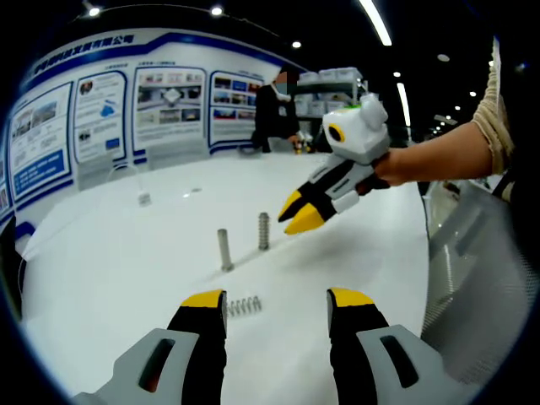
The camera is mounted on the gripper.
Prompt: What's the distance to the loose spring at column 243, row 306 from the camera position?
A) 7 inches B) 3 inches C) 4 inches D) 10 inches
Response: A) 7 inches

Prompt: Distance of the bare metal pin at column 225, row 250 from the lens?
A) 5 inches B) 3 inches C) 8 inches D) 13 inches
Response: C) 8 inches

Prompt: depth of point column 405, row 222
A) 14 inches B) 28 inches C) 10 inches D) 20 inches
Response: A) 14 inches

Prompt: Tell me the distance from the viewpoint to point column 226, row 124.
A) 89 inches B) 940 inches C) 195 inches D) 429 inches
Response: A) 89 inches

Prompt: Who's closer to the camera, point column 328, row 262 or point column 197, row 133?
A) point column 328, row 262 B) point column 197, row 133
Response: A) point column 328, row 262

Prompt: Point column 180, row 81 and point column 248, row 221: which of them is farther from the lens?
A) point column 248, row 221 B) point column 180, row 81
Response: B) point column 180, row 81

